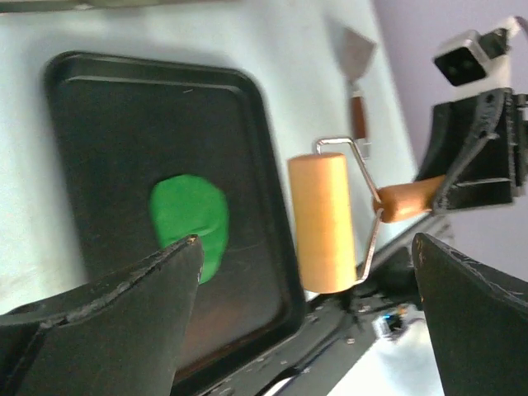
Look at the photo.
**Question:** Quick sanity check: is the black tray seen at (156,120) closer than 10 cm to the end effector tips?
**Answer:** Nope.

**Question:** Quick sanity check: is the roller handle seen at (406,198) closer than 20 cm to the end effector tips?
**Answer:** Yep.

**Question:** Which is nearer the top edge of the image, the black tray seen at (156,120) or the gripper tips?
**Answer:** The black tray seen at (156,120).

